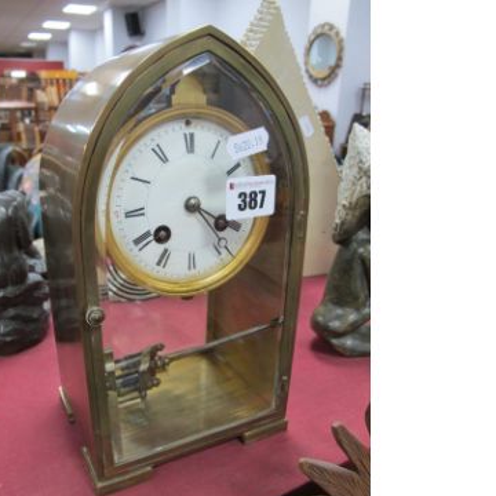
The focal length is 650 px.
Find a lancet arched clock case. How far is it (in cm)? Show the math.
Position in the image: (174, 254)
Edge pixels: (145, 477), (186, 35)
Apparent span = √((186 - 145)² + (477 - 35)²) = 444 px
True span ≈ 26.3 cm
Depth = focal length · true span / apparent span = 650 · 26.3 / 444 = 38.5 cm
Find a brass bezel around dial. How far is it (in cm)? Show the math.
Position in the image: (245, 247)
Edge pixels: (177, 295), (196, 106)
Apparent span = √((196 - 177)² + (295 - 106)²) = 190 px
True span ≈ 11.3 cm
Depth = focal length · true span / apparent span = 650 · 11.3 / 190 = 38.7 cm
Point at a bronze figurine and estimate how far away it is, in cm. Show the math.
Position in the image: (350, 256)
Edge pixels: (342, 353), (361, 127)
Apparent span = √((361 - 342)² + (353 - 127)²) = 227 px
True span ≈ 18.3 cm
Depth = focal length · true span / apparent span = 650 · 18.3 / 227 = 52.4 cm
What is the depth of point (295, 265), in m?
0.41
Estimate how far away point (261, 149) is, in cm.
38.5
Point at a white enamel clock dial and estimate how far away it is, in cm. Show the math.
Position in the image: (179, 203)
Edge pixels: (175, 294), (182, 109)
Apparent span = √((182 - 175)² + (294 - 109)²) = 185 px
True span ≈ 10.7 cm
Depth = focal length · true span / apparent span = 650 · 10.7 / 185 = 37.6 cm
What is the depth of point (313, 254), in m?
0.71
